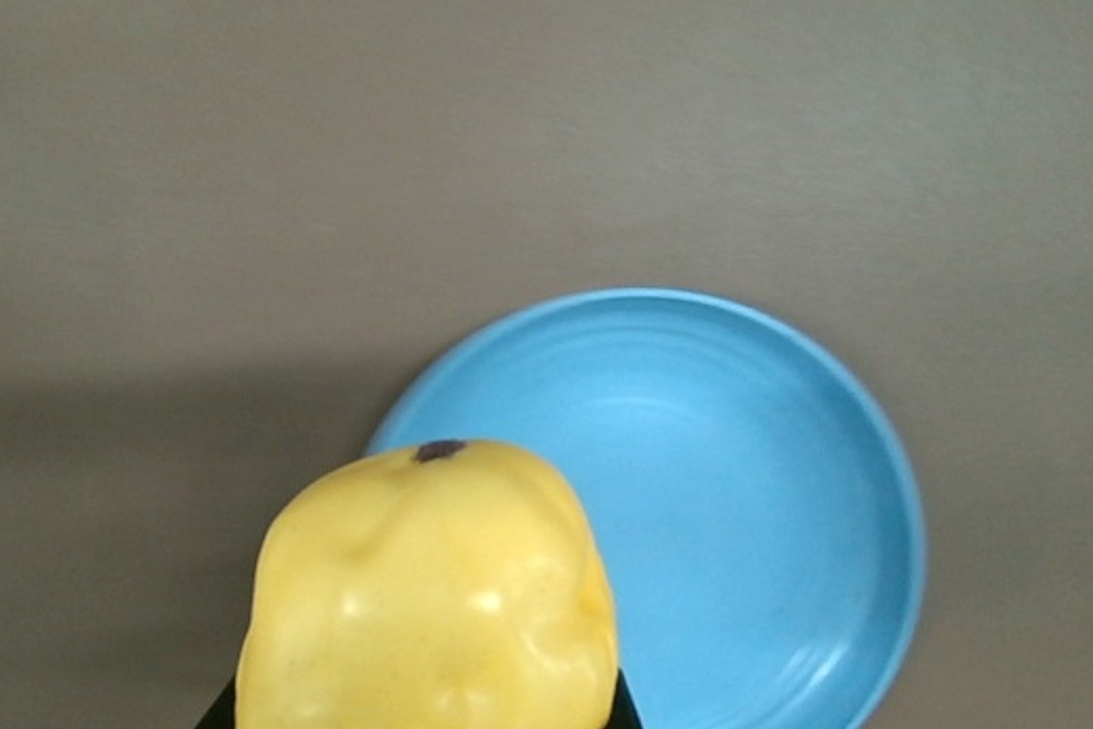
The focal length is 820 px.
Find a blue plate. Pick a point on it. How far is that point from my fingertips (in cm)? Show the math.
Where the fingertips would meet: at (426, 704), depth ≈ 16.4 cm
Blue plate: at (738, 473), depth ≈ 28.5 cm
Forward = object depth − fingertip depth = 28.5 − 16.4 = 12.1 cm
Right of the fingertips ≈ 10.2 cm
Down from the fingertips ≈ -3.7 cm
Distance = √(forward² + right² + down²) = √(12.1² + 10.2² + (-3.7)²) = 16.3 cm
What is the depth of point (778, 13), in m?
0.27
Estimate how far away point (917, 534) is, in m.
0.27
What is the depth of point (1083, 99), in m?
0.27
